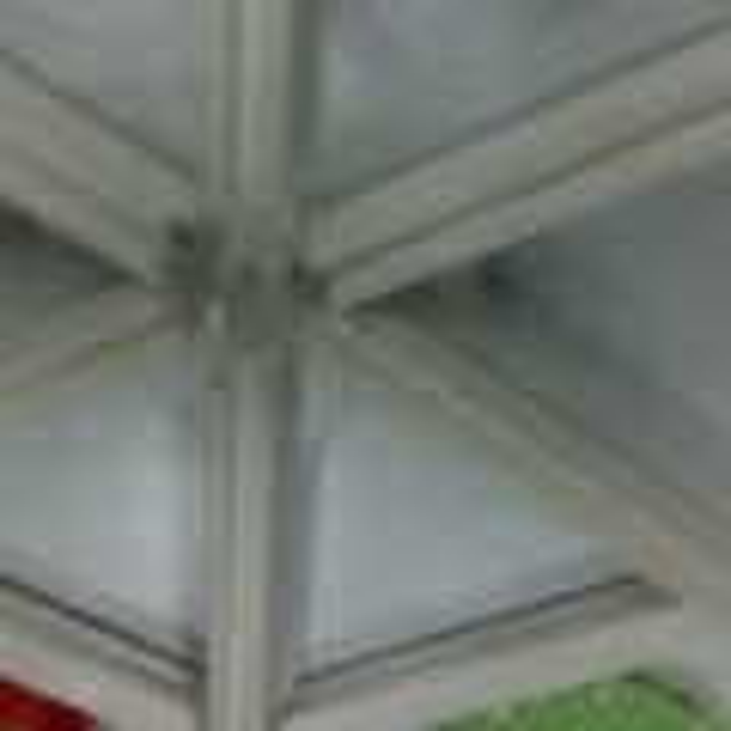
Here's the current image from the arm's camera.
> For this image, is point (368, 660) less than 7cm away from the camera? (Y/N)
N.
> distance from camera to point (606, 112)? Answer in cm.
9.5cm.
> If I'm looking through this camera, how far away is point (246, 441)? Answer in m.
0.112m.
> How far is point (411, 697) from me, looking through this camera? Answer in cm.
15.2cm.
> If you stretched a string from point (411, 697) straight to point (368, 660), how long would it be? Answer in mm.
10mm.
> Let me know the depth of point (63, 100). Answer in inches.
3.9in.
